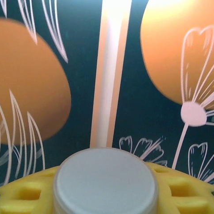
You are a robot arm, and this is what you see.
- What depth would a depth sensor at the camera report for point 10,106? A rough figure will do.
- 32 centimeters
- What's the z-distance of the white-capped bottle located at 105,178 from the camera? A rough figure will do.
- 7 centimeters
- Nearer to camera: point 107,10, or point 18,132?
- point 107,10
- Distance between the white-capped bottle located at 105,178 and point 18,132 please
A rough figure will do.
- 31 centimeters
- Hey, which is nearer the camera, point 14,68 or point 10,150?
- point 14,68
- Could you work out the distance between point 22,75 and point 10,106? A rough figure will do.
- 7 centimeters
